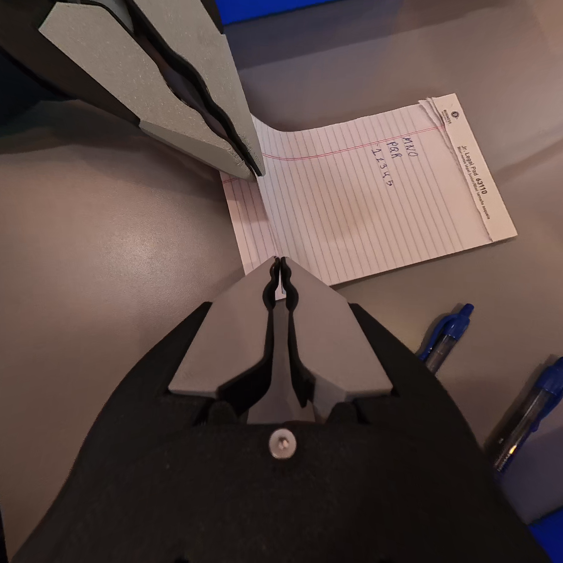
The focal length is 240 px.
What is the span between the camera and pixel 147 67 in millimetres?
106

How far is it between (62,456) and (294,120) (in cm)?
30.5

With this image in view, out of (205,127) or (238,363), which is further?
(205,127)

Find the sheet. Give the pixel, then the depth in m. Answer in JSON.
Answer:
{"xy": [268, 213], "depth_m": 0.186}

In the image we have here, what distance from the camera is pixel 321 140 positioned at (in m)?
0.20

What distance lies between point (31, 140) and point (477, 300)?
38.2cm

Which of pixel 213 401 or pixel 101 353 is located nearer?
pixel 213 401

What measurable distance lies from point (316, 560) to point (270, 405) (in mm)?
137

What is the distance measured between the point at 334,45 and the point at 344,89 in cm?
4.6

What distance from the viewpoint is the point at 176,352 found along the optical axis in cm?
7.4

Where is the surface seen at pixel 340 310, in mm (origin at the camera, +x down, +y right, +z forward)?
(11, 23, 92)

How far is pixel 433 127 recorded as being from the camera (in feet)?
0.64

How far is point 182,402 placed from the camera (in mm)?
61

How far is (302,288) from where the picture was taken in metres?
0.10

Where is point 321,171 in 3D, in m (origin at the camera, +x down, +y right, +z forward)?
(-0.089, 0.033, 0.191)

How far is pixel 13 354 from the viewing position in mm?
174

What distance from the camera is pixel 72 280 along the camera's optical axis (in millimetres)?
182

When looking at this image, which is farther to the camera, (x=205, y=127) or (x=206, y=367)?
(x=205, y=127)
